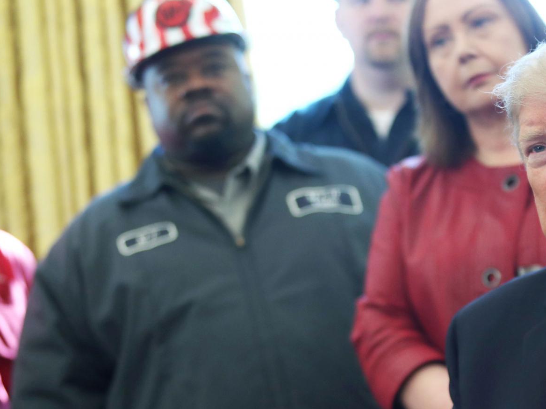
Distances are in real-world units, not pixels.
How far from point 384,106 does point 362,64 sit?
153mm

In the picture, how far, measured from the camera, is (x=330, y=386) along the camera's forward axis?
9.12 feet

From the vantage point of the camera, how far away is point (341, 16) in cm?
365

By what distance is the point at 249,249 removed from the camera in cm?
291

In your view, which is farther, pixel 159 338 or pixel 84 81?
pixel 84 81

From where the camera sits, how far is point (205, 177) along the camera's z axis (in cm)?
307

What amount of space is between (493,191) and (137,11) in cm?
117

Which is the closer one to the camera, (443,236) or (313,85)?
(443,236)

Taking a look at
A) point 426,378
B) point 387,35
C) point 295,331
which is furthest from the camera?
point 387,35

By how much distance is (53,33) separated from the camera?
4.17 metres

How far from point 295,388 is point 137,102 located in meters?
1.70

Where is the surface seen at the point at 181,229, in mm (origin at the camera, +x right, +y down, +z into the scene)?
(-238, 65, 2949)

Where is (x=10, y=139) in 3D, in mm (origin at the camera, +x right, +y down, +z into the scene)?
(-943, -233, 4152)

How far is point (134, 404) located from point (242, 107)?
2.77 ft

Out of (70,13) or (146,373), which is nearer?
(146,373)

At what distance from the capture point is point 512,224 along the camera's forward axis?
245 centimetres

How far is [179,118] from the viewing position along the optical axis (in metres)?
3.00

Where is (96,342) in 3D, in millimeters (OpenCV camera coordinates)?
(-450, 355, 2892)

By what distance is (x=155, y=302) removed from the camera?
112 inches

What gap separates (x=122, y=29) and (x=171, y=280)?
1579 mm

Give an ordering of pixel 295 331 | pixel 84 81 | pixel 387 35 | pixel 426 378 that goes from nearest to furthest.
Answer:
pixel 426 378 → pixel 295 331 → pixel 387 35 → pixel 84 81

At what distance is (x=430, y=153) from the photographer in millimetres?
2656

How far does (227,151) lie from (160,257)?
356 millimetres
